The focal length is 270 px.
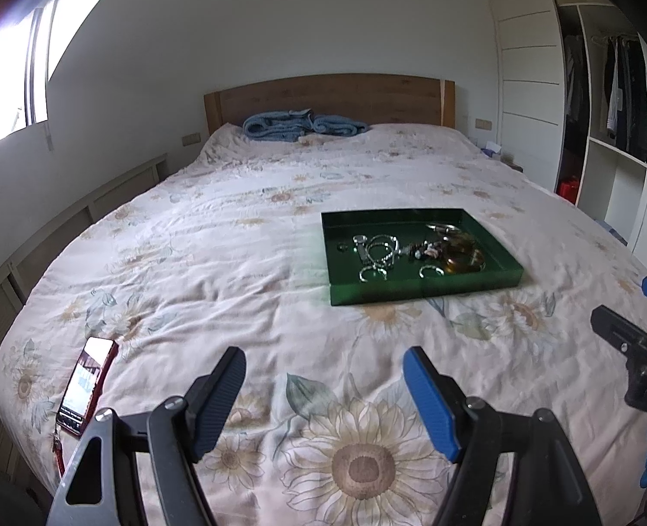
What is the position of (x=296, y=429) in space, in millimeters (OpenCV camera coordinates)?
(-24, 148, 204)

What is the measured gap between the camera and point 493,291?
327 mm

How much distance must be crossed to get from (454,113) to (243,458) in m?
2.24

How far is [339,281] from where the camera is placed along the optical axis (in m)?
0.37

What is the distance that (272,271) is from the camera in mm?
400

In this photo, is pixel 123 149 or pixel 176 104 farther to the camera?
pixel 176 104

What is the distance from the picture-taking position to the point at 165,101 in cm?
153.7

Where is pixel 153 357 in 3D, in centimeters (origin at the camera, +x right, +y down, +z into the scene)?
(-21.6, 11.5, 27.0)

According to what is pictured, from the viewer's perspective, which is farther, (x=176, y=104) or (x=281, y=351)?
(x=176, y=104)

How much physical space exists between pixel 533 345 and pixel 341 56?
79.29 inches

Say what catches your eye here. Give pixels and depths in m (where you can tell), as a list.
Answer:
- wooden headboard (328, 97): 1.613 m
- blue blanket (302, 125): 1.435 m
- red phone (86, 386)
- green tray (420, 289): 0.323 m

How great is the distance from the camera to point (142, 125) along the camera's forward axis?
155.7 centimetres

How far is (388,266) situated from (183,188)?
3.093ft

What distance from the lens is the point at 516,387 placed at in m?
0.20

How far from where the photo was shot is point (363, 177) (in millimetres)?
798

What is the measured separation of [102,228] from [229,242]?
524 mm

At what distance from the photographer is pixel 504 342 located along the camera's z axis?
0.25 metres

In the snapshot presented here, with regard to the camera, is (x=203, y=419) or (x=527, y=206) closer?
(x=203, y=419)
